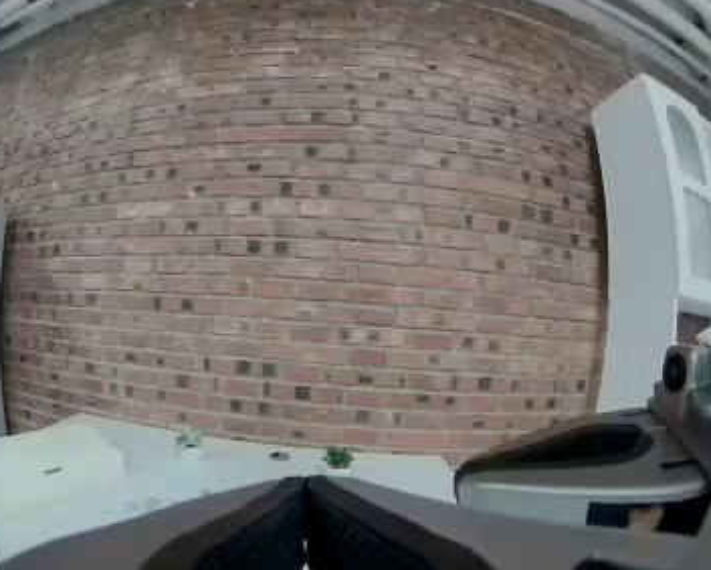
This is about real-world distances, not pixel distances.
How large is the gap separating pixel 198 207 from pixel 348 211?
448mm

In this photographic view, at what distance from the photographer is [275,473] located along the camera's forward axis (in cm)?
64.1

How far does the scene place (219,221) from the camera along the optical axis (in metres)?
0.843

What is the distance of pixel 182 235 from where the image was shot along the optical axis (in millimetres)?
829

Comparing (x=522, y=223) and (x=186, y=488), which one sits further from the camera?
(x=522, y=223)

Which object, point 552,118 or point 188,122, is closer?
point 188,122

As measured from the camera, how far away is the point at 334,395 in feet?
2.735

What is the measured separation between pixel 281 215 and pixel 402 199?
0.353 meters

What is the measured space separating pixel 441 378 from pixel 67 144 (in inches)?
61.29

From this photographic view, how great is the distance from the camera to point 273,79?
2.947 feet

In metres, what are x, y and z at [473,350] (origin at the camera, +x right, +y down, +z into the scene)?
(0.353, 0.186, 0.883)

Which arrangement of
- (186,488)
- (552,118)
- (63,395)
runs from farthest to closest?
1. (552,118)
2. (63,395)
3. (186,488)

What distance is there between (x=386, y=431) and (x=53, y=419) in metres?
1.214

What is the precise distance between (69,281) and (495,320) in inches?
55.23

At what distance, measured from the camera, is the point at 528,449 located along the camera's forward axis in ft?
0.495

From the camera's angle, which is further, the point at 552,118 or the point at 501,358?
the point at 552,118

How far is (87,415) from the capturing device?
28.43 inches

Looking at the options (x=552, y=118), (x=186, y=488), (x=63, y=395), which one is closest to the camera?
(x=186, y=488)

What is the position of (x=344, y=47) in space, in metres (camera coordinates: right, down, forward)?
(-0.008, -0.810, 0.933)

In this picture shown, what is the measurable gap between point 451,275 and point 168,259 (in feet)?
2.765

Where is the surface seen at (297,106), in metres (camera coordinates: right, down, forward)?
(-0.162, -0.566, 0.896)

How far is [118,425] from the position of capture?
0.718m

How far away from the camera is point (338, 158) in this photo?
0.893m
